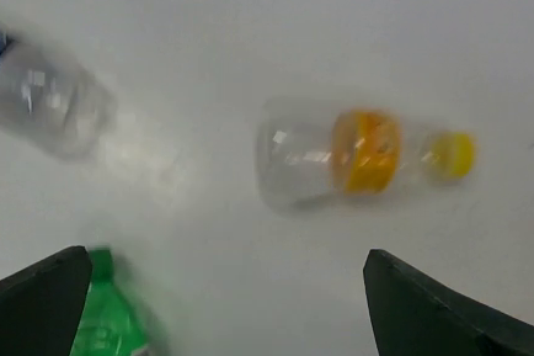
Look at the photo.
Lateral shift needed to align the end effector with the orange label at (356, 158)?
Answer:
right 7.7 centimeters
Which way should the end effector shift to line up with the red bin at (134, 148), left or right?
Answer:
I'd need a view that shows the red bin, and this one doesn't.
